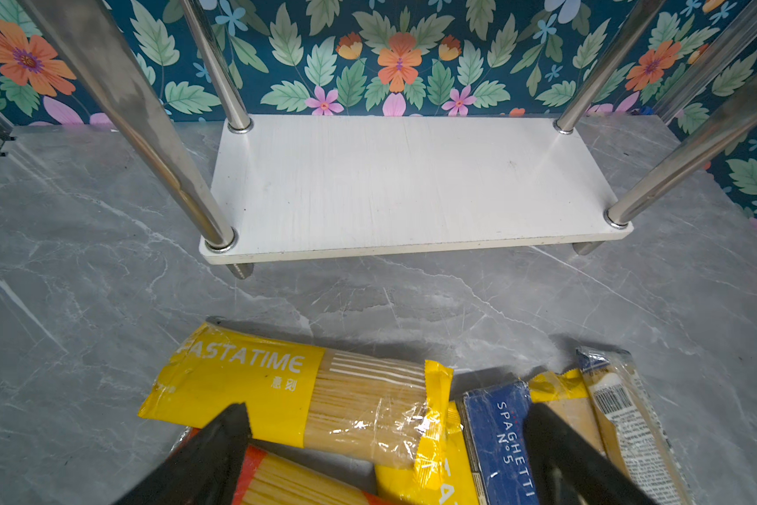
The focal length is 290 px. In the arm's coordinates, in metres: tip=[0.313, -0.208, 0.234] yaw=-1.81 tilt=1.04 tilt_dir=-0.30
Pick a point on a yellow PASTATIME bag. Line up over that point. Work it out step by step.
Yellow PASTATIME bag: pixel (260, 387)
Spot straight below the gripper: (361, 443)
Error right in the image ≈ -0.092 m
Error up in the image ≈ 0.039 m
Image right, in the arm's axes = (cos(yaw), sin(yaw)) = (cos(-1.81), sin(-1.81)) = (-0.237, -0.972)
Image up, in the arm's axes = (-sin(yaw), cos(yaw)) = (0.972, -0.237)
Move = error right × image right + error up × image up = -0.092 × (-0.237, -0.972) + 0.039 × (0.972, -0.237) = (0.060, 0.080) m
Goal = tip + move = (0.313, -0.208) + (0.060, 0.080) = (0.373, -0.128) m
Distance to move = √(0.060² + 0.080²) = 0.100 m
Lined up to begin with (within 0.02 m)? 0.100 ≥ 0.02, so no
